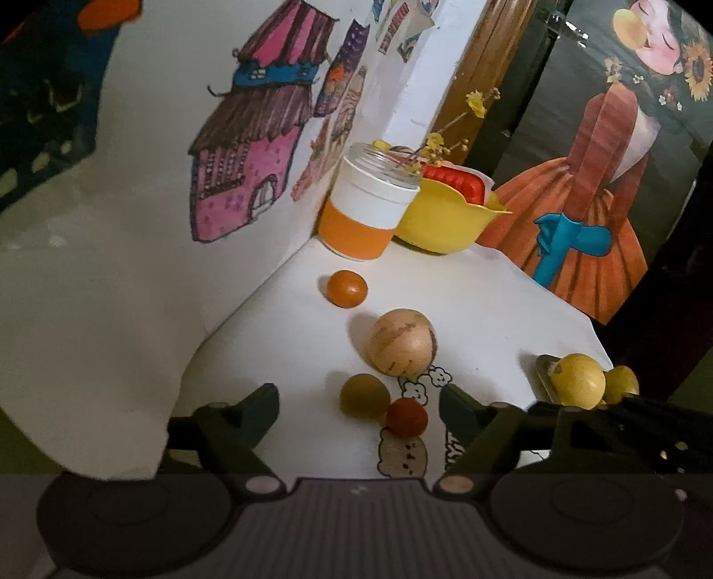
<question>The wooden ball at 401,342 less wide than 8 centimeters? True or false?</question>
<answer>True</answer>
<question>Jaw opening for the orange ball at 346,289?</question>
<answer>The width of the orange ball at 346,289 is 3.3 centimeters.</answer>
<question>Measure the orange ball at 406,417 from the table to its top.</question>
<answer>As it sits, the orange ball at 406,417 is 2.0 centimeters tall.</answer>
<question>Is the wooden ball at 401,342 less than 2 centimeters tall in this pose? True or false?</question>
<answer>False</answer>
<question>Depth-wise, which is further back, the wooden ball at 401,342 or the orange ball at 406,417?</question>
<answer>Of the wooden ball at 401,342 and the orange ball at 406,417, the camera is farther from the wooden ball.</answer>
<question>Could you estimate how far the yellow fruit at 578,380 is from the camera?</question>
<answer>In camera coordinates, the yellow fruit at 578,380 has a depth of 25.0 centimeters.</answer>
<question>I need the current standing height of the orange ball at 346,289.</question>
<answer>In this pose, the height of the orange ball at 346,289 is 2.3 centimeters.</answer>
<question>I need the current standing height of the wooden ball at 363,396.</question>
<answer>In this pose, the height of the wooden ball at 363,396 is 2.2 centimeters.</answer>
